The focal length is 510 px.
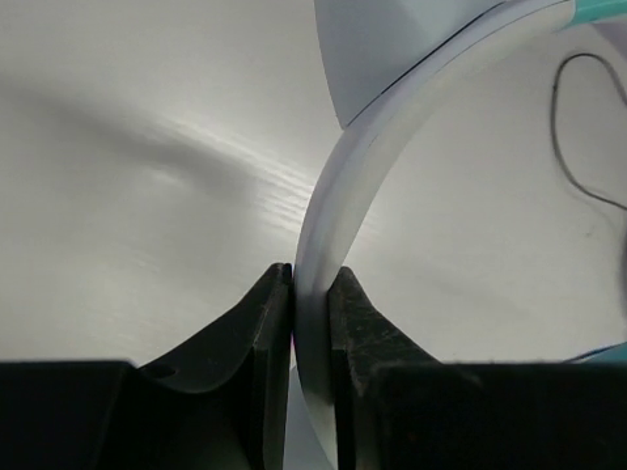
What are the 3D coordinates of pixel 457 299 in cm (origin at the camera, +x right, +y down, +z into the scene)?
(11.5, 5.1, 40.4)

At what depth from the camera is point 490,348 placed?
1.395 feet

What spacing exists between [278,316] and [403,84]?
58 millimetres

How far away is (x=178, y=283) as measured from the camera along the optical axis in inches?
11.54

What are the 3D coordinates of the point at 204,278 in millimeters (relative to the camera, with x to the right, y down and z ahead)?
(-63, 25, 301)

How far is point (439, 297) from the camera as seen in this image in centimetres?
39.3

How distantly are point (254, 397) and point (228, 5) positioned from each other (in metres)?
0.28

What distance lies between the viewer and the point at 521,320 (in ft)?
1.46

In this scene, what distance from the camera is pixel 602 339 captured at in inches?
20.01

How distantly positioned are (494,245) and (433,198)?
0.08m

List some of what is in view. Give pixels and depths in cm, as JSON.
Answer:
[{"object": "pale headband", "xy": [347, 173], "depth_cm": 11.6}]

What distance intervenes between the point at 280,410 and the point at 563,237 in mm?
433

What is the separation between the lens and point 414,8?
0.11m

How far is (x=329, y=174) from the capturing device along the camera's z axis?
0.398 ft

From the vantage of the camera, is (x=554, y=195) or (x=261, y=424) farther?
(x=554, y=195)

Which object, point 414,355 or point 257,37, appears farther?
point 257,37

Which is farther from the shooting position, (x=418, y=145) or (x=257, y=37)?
(x=418, y=145)

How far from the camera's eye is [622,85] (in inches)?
20.06
